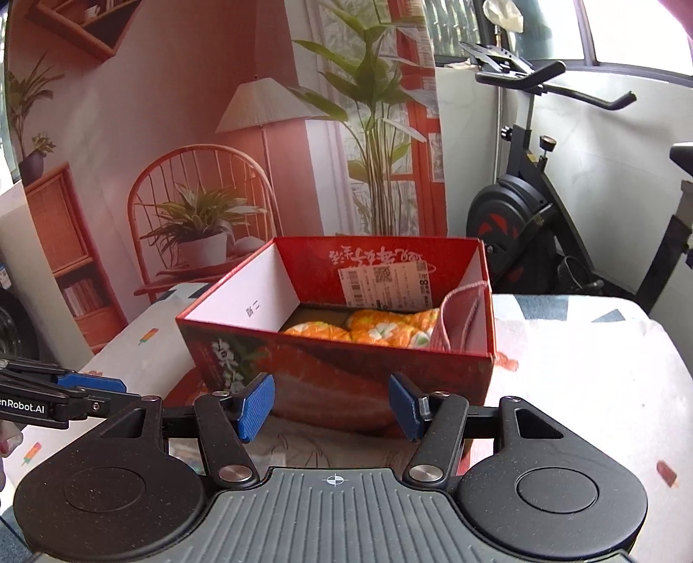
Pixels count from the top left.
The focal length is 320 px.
Identify whichever of the spot at pixel (579, 357) and the spot at pixel (75, 274) lies farther from the camera. Format: JSON
Answer: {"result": "spot at pixel (75, 274)"}
The spot at pixel (533, 341) is how far from the camera, in centimetres? Format: JSON
Answer: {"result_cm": 38.3}
What distance separates the spot at pixel (348, 134) from the camera, in centimetres? Format: JSON
Answer: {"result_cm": 76.7}
